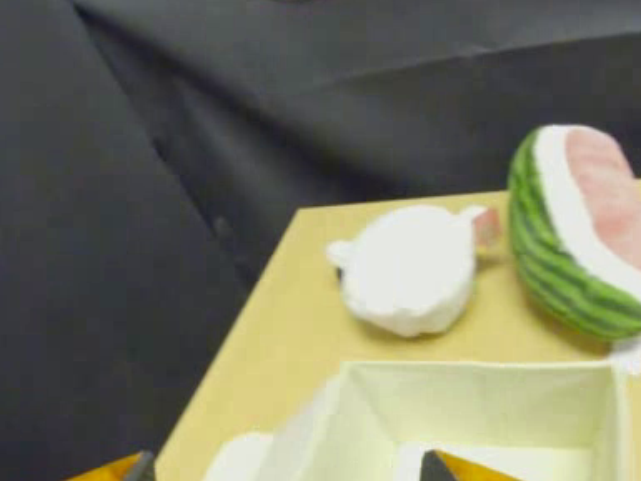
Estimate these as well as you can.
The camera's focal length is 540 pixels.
the white storage box located at [387, 448] depth value (cm) = 42.3
distance the plush watermelon slice located at [583, 228] to the white plush toy located at [408, 268] (cm) = 18.0
nearer item, the plush watermelon slice located at [583, 228] vs the white plush toy located at [408, 268] = plush watermelon slice
the spot at [543, 55] depth value (cm) = 66.3
